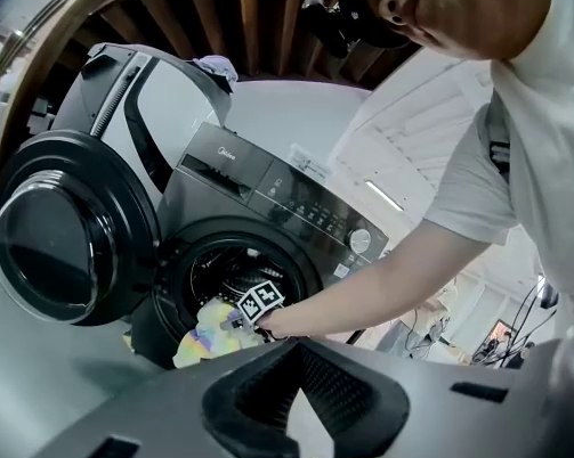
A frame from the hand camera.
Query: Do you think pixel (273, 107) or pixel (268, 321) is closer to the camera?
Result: pixel (268, 321)
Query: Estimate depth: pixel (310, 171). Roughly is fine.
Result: 54 cm
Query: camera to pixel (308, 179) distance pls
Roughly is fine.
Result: 40 cm
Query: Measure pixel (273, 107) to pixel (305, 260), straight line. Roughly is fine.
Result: 183 cm
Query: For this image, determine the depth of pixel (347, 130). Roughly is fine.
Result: 181 cm
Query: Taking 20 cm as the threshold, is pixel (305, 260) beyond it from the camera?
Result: yes
